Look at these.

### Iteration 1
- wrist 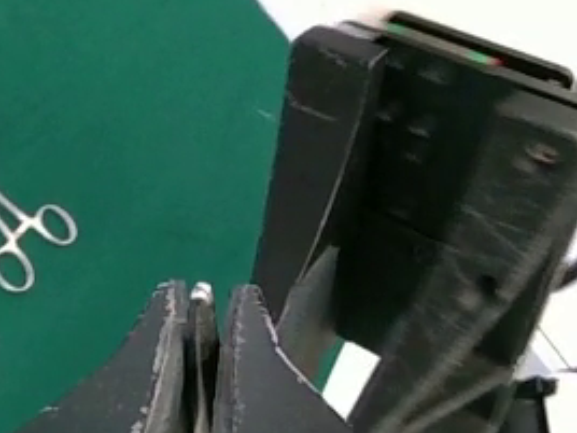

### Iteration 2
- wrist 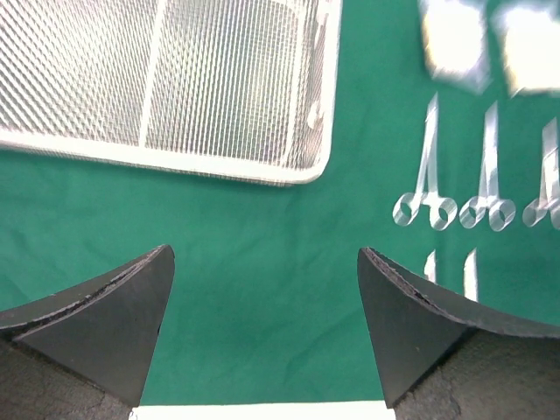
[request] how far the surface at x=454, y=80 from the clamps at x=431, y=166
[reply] about 4.6in
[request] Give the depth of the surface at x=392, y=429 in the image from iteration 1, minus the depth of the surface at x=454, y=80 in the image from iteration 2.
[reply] -9.0in
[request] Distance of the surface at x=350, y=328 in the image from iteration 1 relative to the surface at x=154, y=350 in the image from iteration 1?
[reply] about 6.0in
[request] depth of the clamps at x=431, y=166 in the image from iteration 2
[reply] about 16.9in
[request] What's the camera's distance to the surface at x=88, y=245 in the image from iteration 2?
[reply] about 13.5in
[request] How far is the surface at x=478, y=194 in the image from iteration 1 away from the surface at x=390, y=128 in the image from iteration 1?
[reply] about 1.3in
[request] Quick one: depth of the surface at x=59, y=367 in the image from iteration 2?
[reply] about 2.8in
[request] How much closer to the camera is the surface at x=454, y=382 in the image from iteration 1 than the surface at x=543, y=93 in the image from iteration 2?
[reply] 10.0in
